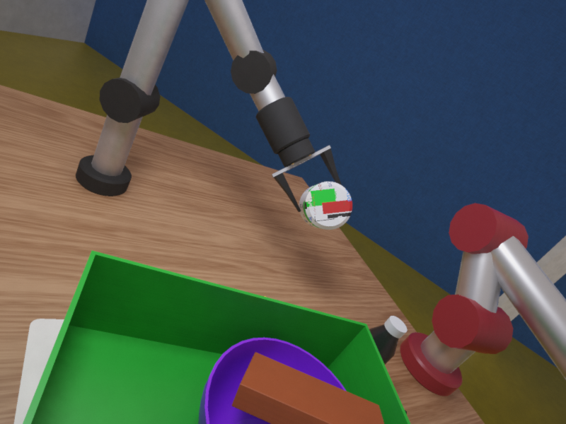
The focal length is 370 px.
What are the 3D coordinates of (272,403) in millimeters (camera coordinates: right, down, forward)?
(-11, 189, 369)

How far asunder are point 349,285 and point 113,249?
1.700 ft

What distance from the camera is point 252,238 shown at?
32.06 inches

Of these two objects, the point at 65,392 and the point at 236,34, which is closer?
the point at 65,392

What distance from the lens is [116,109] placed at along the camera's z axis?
0.602 metres

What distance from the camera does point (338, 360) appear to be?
567 mm

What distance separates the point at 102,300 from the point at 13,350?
0.096 m

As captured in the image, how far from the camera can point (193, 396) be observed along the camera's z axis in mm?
452

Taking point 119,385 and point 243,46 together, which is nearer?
point 119,385

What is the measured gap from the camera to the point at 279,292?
0.710m

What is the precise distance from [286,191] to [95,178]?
0.335 m

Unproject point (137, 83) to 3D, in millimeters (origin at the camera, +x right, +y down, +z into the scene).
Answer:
(-232, -205, 594)

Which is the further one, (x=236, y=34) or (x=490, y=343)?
(x=490, y=343)

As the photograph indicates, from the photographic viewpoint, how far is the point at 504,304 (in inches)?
93.21

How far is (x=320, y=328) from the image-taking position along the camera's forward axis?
0.528 m

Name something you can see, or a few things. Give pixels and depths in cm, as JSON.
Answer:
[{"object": "jar", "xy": [325, 205], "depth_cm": 62.1}]

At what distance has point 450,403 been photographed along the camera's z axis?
0.701 metres

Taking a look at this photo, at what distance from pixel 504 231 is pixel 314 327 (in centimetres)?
39.9
